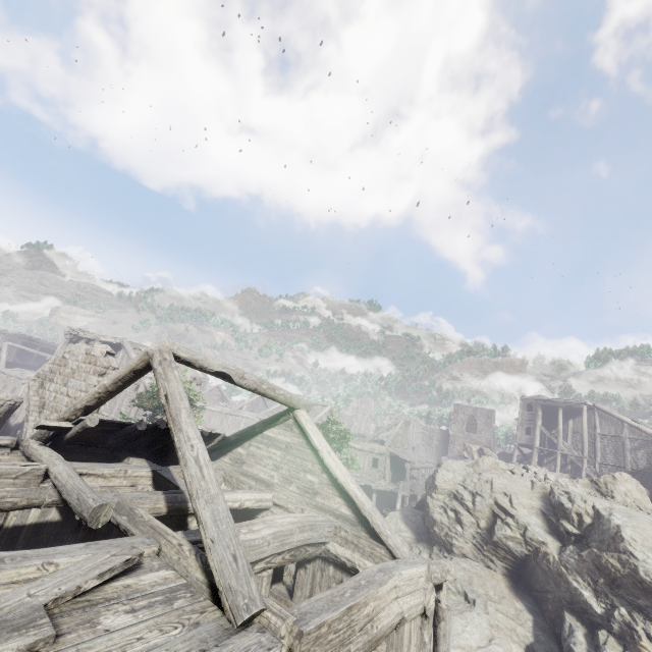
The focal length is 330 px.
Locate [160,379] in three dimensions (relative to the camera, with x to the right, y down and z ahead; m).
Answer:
(-3.24, 1.05, 6.38)

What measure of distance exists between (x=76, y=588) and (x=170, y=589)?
106 centimetres

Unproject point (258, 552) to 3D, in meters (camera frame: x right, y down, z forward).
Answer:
(-1.26, 4.22, 6.06)

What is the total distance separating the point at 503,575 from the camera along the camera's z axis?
13484 mm

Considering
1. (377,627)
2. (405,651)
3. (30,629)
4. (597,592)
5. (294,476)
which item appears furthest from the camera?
(597,592)

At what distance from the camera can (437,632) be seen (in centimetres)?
810

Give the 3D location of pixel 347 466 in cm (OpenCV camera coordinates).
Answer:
(160, 1022, 2378)

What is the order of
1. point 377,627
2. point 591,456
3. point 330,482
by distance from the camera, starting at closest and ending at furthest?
point 377,627 < point 330,482 < point 591,456

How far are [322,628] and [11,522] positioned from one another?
367 inches

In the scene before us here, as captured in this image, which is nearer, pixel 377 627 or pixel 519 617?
pixel 377 627

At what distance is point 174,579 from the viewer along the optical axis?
4.30m

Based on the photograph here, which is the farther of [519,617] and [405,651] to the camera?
[519,617]

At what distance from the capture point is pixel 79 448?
9.43 m

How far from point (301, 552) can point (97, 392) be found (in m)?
5.93

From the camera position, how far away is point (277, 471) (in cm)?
978

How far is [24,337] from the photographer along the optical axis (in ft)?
158

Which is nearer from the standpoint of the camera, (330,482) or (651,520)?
(330,482)

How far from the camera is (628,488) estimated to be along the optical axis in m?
16.0

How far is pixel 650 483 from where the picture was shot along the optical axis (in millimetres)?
29703

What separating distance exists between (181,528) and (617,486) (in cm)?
1998

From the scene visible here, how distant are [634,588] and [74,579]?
46.6 ft

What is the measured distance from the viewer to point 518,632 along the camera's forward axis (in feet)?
37.1

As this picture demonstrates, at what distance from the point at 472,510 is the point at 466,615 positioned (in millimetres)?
4199
